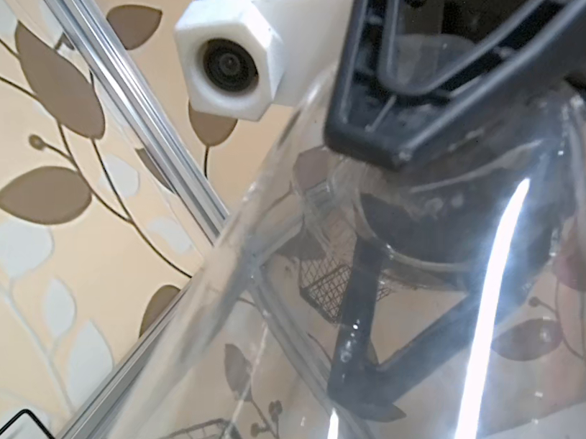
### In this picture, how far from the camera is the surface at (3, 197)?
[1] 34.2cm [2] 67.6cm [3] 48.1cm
[3] 48.1cm

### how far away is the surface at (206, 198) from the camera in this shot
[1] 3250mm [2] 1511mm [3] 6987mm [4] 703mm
[4] 703mm

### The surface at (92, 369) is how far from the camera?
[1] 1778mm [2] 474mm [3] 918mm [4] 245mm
[2] 474mm

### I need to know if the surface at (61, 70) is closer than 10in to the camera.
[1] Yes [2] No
[2] No

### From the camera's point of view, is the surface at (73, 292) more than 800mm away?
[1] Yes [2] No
[2] No

